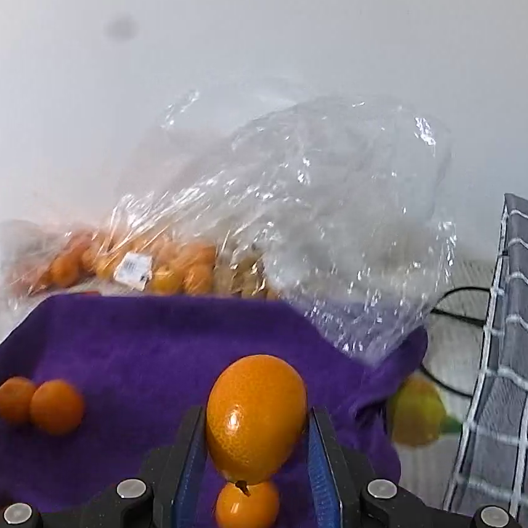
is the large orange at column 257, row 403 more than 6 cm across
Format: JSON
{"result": false}
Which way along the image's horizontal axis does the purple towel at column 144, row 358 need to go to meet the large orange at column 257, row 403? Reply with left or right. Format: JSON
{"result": "right"}
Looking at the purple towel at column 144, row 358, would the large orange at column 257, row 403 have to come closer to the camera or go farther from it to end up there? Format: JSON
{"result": "farther"}
